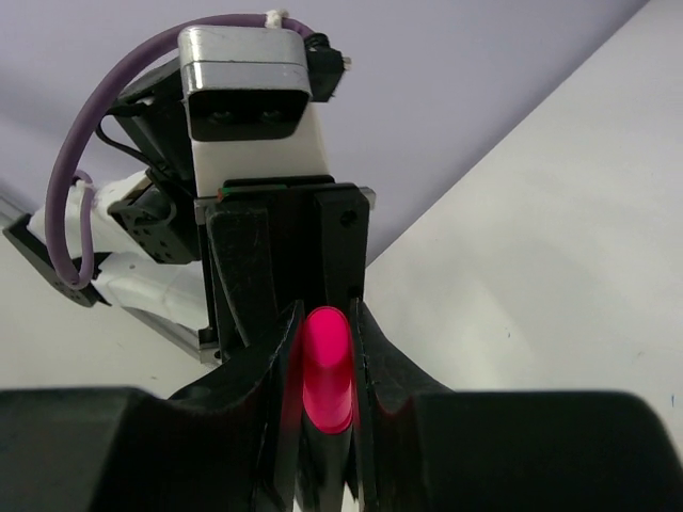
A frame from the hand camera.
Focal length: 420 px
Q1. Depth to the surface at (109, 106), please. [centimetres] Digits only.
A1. 20.0

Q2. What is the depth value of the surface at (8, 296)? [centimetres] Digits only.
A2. 67.9

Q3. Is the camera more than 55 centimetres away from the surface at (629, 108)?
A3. No

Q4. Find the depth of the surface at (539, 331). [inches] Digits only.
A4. 12.7

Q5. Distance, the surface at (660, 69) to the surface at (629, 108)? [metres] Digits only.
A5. 0.051

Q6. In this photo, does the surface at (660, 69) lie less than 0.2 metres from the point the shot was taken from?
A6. No

